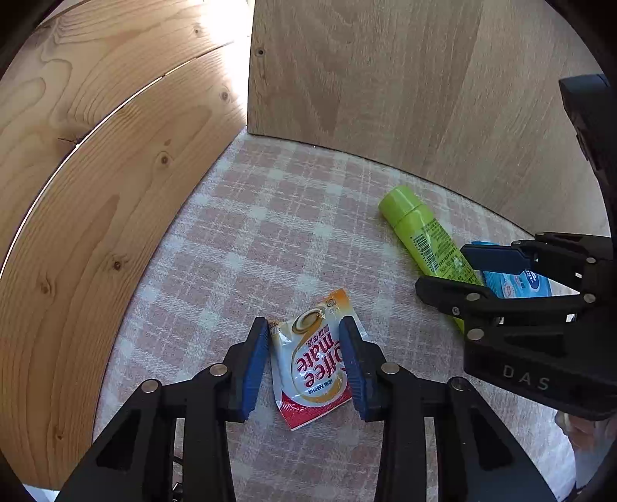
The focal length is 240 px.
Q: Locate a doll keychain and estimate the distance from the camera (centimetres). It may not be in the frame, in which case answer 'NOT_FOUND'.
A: NOT_FOUND
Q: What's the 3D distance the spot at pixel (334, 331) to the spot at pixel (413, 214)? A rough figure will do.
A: 9cm
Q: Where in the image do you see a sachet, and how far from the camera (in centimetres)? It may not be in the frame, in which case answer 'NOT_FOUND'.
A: (317, 361), 11cm
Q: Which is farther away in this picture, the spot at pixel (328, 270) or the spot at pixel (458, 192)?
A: the spot at pixel (458, 192)
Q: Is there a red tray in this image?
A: no
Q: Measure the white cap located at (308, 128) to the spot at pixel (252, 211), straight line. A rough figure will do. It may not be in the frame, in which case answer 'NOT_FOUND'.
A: NOT_FOUND
